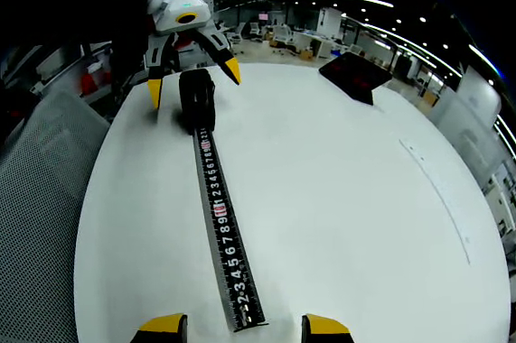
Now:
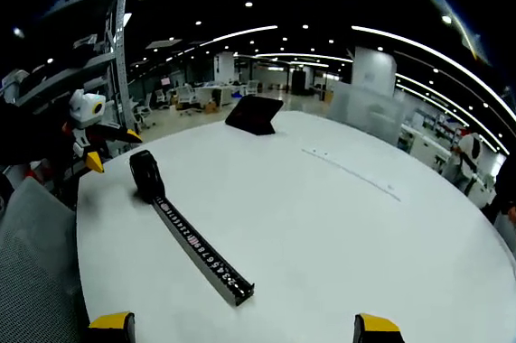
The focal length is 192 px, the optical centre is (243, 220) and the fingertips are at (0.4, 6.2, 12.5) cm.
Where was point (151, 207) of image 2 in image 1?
[190, 139]
